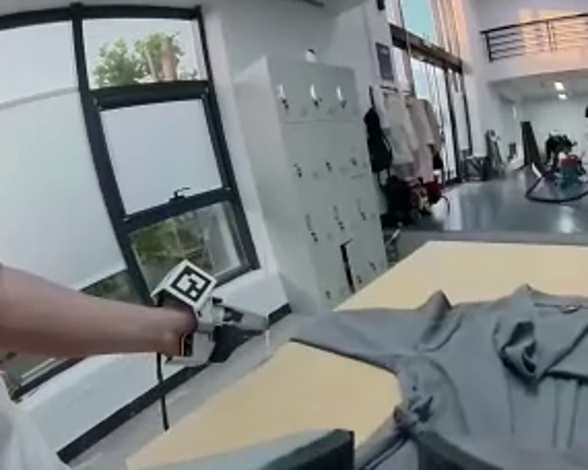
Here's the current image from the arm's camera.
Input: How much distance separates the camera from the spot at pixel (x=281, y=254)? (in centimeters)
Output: 243.2 cm
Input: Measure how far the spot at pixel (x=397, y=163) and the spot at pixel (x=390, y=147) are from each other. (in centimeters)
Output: 19.0 cm
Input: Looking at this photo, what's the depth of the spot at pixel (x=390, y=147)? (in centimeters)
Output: 307.4 cm
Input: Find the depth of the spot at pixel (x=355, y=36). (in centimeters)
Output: 319.2 cm
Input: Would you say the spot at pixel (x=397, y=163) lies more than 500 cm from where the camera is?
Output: no
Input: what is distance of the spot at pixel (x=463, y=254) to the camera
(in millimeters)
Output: 805 mm
